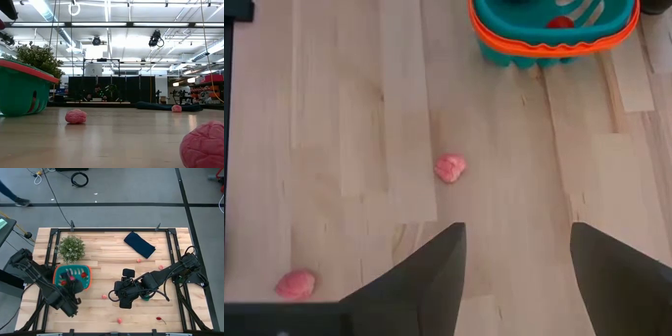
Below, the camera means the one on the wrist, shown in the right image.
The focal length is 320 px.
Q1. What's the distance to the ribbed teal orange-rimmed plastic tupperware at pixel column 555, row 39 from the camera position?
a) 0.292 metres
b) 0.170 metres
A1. a

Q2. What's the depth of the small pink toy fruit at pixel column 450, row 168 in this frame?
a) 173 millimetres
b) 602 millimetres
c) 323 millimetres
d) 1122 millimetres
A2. c

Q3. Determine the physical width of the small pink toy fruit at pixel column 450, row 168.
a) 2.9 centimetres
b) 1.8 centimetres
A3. a

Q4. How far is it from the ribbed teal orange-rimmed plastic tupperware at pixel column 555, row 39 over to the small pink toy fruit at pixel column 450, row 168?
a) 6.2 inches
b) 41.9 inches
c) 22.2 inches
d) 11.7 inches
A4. a

